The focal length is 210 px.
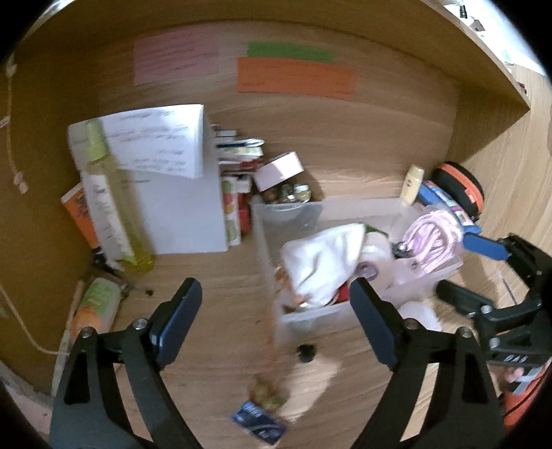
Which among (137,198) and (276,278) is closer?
(276,278)

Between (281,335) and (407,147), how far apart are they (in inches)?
17.87

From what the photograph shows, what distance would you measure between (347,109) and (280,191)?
200 millimetres

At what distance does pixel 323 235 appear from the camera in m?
0.19

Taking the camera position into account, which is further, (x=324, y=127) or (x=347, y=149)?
(x=347, y=149)

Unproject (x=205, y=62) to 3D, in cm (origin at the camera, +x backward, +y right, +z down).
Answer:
(-24.6, -10.9, -24.9)

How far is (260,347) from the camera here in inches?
7.77

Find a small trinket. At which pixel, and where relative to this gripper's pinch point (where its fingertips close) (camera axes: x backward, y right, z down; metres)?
(267, 392), offset (-0.025, -0.007, 0.126)

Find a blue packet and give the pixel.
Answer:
[259,423]

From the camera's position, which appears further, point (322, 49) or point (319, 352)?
point (322, 49)

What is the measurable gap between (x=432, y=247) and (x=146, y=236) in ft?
1.34

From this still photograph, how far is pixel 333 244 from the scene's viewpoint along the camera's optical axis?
0.629 ft

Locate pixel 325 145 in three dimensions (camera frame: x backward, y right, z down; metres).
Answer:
(-0.368, 0.092, -0.145)

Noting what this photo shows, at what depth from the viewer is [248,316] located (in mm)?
227

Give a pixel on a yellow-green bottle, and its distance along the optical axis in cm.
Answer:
(114,207), 19.2 cm

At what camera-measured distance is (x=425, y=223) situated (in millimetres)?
243

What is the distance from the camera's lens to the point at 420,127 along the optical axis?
36.0 centimetres

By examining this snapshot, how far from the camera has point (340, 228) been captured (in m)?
0.21

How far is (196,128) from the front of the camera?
159mm

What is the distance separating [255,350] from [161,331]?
0.16m
